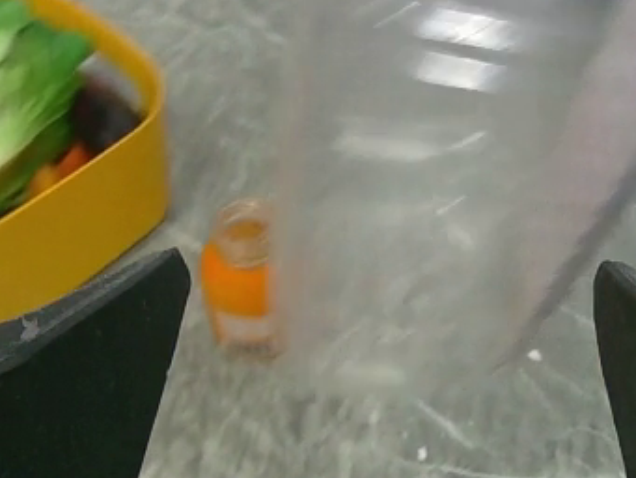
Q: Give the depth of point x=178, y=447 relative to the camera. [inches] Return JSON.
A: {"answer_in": 18.5}
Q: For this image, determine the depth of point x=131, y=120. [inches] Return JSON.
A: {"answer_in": 19.7}
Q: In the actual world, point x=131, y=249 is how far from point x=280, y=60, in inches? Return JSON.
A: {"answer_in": 9.4}
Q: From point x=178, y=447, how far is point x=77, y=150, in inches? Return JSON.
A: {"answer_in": 8.1}
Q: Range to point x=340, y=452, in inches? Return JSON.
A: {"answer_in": 18.3}
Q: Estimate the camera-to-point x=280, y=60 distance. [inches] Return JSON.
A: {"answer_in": 27.0}
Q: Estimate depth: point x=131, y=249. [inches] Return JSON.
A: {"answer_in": 21.9}
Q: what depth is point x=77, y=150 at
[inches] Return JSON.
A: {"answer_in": 20.0}
